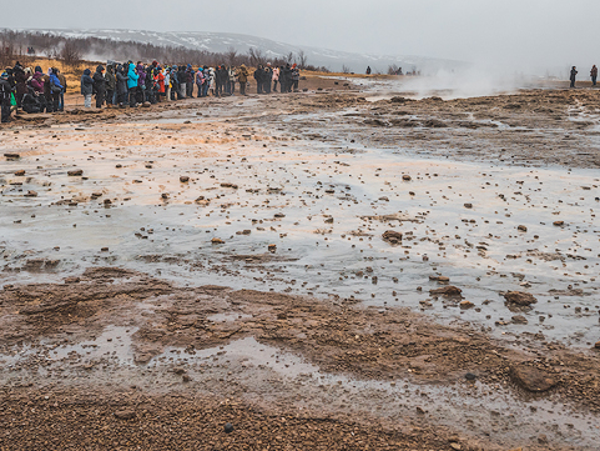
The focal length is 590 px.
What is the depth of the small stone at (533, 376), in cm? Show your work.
Endpoints: (509, 366), (552, 388)
Physical size ≈ 30.9 cm
Size in pixels = √((552 − 509)² + (388 − 366)²) = 48 px
Depth = focal length × physical size / size in pixels = 590 × 30.9 / 48 = 379.8 cm
